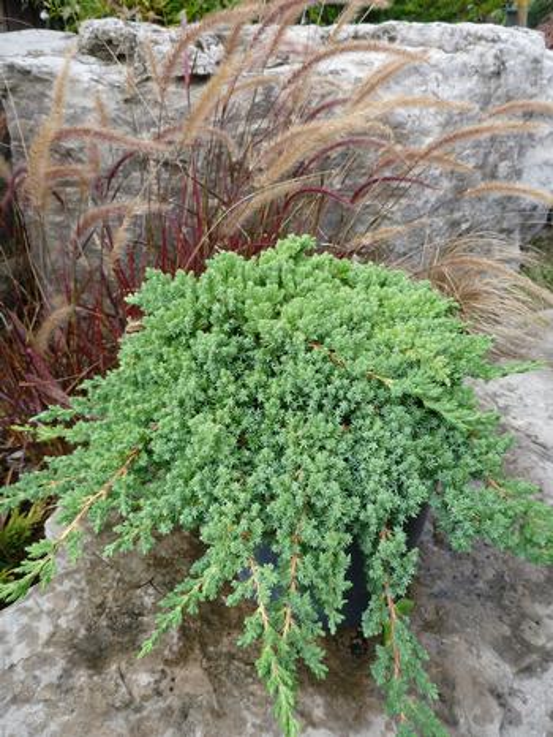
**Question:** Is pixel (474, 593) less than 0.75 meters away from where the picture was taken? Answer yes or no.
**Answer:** No

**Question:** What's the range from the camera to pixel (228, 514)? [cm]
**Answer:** About 99.7 centimeters.

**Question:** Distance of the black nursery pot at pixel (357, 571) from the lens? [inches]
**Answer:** The black nursery pot at pixel (357, 571) sits about 42.8 inches away.

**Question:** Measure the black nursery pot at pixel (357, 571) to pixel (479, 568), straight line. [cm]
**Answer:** Straight line: 20.9 centimeters.

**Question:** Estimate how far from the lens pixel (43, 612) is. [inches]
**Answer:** Its depth is about 44.8 inches.

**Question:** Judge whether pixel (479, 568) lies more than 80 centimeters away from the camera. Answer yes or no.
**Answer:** Yes

